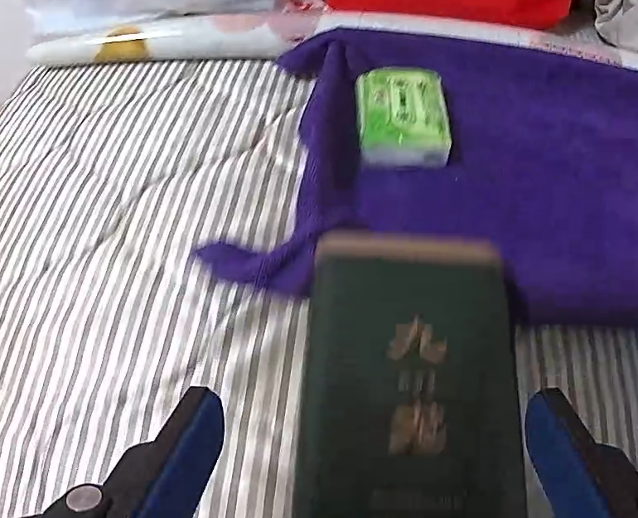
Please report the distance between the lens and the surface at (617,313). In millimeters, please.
232 millimeters.
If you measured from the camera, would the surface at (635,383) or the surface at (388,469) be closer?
The surface at (388,469).
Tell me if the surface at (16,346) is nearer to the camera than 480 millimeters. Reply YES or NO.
YES.
